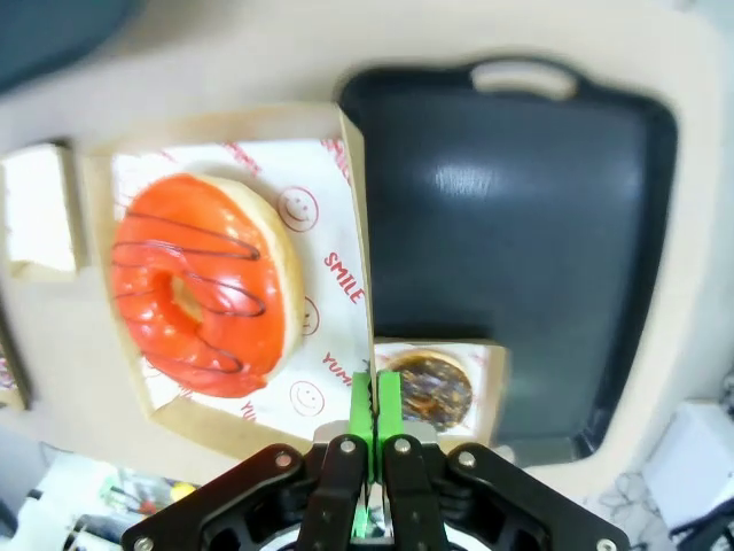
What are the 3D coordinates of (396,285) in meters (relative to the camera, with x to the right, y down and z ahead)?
(0.024, -0.001, 0.359)

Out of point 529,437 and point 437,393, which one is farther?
point 529,437

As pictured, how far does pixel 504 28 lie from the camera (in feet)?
0.893

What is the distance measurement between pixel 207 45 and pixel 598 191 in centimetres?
35.4

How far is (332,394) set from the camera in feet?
0.578

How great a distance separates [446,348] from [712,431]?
5.661 feet

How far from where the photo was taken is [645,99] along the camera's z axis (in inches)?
10.26

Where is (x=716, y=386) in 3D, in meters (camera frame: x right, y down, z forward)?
(1.596, 0.460, 1.389)

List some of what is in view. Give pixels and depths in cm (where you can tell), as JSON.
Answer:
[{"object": "chocolate donut", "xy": [435, 385], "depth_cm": 35.9}, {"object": "red donut", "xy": [201, 288], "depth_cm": 14.0}, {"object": "box", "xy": [219, 125]}]

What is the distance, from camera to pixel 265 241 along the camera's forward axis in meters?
0.134

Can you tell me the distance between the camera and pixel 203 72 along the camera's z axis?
0.985 ft

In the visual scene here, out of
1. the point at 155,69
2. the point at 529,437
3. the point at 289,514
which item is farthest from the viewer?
the point at 529,437

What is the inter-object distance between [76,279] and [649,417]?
0.698m

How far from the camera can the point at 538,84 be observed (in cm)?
28.2

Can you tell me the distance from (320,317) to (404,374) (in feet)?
0.695

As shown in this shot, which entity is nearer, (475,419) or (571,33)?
(571,33)

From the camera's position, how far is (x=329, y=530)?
0.234 ft

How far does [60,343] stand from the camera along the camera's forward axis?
1.415ft
